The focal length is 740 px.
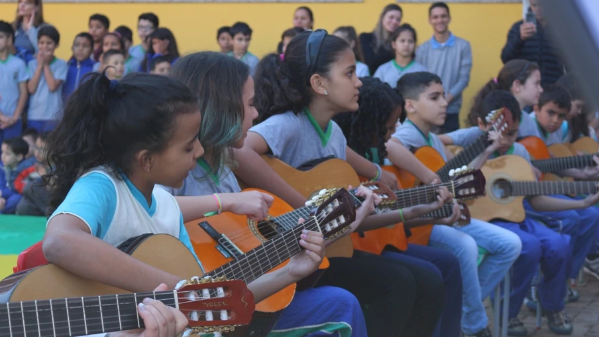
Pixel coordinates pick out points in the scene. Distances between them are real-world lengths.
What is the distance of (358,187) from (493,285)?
1.77 meters

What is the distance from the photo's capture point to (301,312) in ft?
9.57

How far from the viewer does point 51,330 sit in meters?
1.76

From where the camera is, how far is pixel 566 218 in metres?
5.74

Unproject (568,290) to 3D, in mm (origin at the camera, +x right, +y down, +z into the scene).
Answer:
(2216, 1008, 6133)

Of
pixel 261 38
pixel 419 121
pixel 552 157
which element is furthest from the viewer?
pixel 261 38

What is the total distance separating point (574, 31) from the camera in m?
0.76

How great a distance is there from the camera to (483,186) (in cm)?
411

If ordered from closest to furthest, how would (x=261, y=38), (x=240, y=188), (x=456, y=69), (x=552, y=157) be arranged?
(x=240, y=188)
(x=552, y=157)
(x=456, y=69)
(x=261, y=38)

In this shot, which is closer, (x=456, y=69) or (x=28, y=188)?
(x=28, y=188)

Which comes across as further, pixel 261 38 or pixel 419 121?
pixel 261 38

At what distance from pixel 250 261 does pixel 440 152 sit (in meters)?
2.67

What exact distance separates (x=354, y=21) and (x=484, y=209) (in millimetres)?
4712

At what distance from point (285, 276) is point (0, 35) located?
6.82 metres

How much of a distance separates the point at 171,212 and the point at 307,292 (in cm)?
81

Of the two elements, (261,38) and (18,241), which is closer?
(18,241)

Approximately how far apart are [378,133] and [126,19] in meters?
6.65

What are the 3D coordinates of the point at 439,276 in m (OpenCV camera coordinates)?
(0.72, 0.56, 3.85)

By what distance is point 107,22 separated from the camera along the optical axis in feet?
30.7

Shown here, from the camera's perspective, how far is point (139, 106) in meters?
2.23

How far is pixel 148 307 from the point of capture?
1870 mm

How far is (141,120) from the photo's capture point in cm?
222

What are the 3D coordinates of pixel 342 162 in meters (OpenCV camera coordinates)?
(0.21, -0.03, 3.65)
